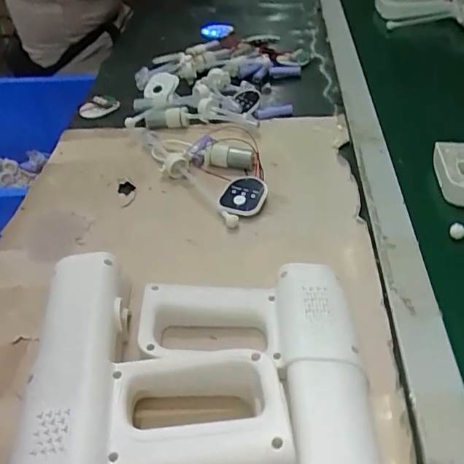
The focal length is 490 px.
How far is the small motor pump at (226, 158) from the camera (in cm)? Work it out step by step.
Opposite edges: (203, 153), (254, 159)
Physical size ≈ 6.3 cm
Size in the image = √((254 - 203)² + (159 - 153)²) = 51 px
Distance = focal length · physical size / size in the image = 490 · 6.3 / 51 = 60.5 cm
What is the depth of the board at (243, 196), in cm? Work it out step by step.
Opposite edges: (219, 196), (267, 196)
Physical size ≈ 5.4 cm
Size in the image = 267 - 219 = 48 px
Distance = focal length · physical size / size in the image = 490 · 5.4 / 48 = 55.1 cm
